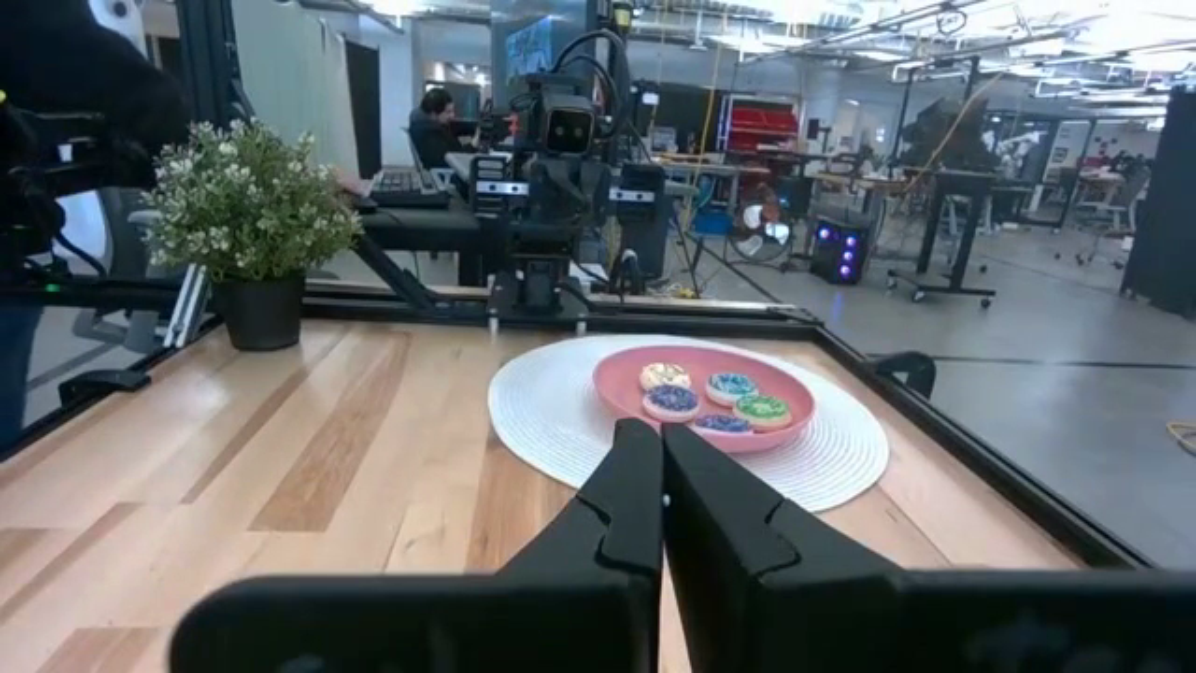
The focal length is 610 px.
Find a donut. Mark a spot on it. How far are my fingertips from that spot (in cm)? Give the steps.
Where the fingertips would meet: pixel (658, 443), depth ≈ 10.9 cm
Donut: pixel (669, 400), depth ≈ 54.3 cm
Ahead = object depth - fingertip depth = 54.3 - 10.9 = 43.4 cm
Right of the fingertips ≈ 5.2 cm
Down from the fingertips ≈ 3.6 cm
Straight-line distance = √(ahead² + right² + down²) = √(43.4² + 5.2² + 3.6²) = 43.9 cm
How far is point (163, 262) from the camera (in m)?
0.526
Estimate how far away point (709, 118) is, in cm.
378.6
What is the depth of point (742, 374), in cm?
59.8
